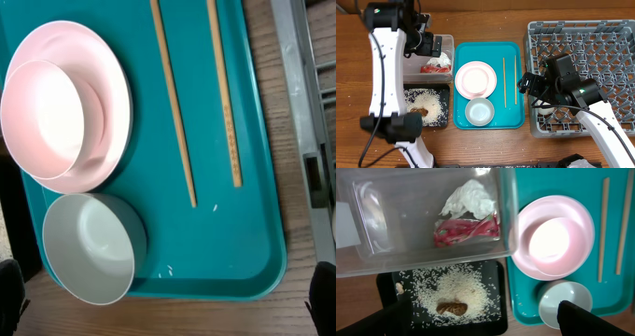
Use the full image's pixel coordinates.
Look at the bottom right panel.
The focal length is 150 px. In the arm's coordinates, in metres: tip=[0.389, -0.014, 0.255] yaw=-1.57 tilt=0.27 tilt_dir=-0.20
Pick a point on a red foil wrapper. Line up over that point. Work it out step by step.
Red foil wrapper: pixel (467, 231)
Spot straight below the gripper: (479, 246)
Gap right in the image ≈ -0.026 m
Gap up in the image ≈ 0.035 m
Image right, in the arm's axes = (cos(yaw), sin(yaw)) = (cos(-1.57), sin(-1.57)) = (0.001, -1.000)
Image up, in the arm's axes = (-sin(yaw), cos(yaw)) = (1.000, 0.001)
Move = gap right × image right + gap up × image up = -0.026 × (0.001, -1.000) + 0.035 × (1.000, 0.001) = (0.035, 0.026) m
New position = tip + move = (0.389, -0.014) + (0.035, 0.026) = (0.424, 0.012) m
Distance to move = √(0.035² + 0.026²) = 0.044 m
Lined up to begin with (within 0.02 m)? 0.044 ≥ 0.02, so no
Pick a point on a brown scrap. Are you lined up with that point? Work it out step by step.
Brown scrap: pixel (450, 307)
Spot straight below the gripper: (479, 246)
Gap right in the image ≈ -0.069 m
Gap up in the image ≈ -0.145 m
Image right, in the arm's axes = (cos(yaw), sin(yaw)) = (cos(-1.57), sin(-1.57)) = (0.001, -1.000)
Image up, in the arm's axes = (-sin(yaw), cos(yaw)) = (1.000, 0.001)
Move = gap right × image right + gap up × image up = -0.069 × (0.001, -1.000) + (-0.145) × (1.000, 0.001) = (-0.145, 0.069) m
New position = tip + move = (0.389, -0.014) + (-0.145, 0.069) = (0.244, 0.055) m
Distance to move = √((-0.145)² + 0.069²) = 0.161 m
Lined up (within 0.02 m)? 0.161 ≥ 0.02, so no
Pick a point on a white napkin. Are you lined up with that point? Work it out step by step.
White napkin: pixel (469, 200)
Spot straight below the gripper: (479, 246)
Gap right in the image ≈ -0.020 m
Gap up in the image ≈ 0.093 m
Image right, in the arm's axes = (cos(yaw), sin(yaw)) = (cos(-1.57), sin(-1.57)) = (0.001, -1.000)
Image up, in the arm's axes = (-sin(yaw), cos(yaw)) = (1.000, 0.001)
Move = gap right × image right + gap up × image up = -0.020 × (0.001, -1.000) + 0.093 × (1.000, 0.001) = (0.093, 0.020) m
New position = tip + move = (0.389, -0.014) + (0.093, 0.020) = (0.482, 0.006) m
Distance to move = √(0.093² + 0.020²) = 0.095 m
Lined up (within 0.02 m)? 0.095 ≥ 0.02, so no
